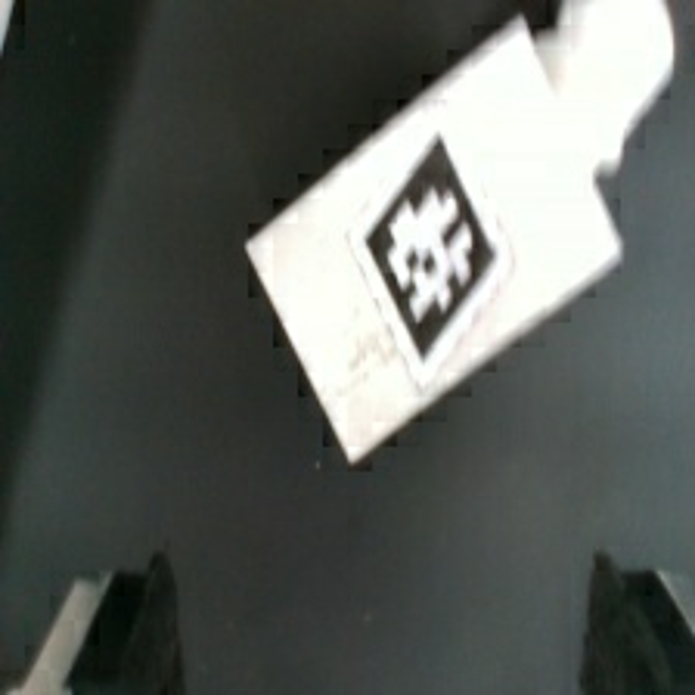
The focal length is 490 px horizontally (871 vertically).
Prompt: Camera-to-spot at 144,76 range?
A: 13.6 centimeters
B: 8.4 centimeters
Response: A

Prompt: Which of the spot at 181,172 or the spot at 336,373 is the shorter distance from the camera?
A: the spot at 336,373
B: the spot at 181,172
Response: A

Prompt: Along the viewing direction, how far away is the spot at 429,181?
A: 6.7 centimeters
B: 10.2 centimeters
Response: B

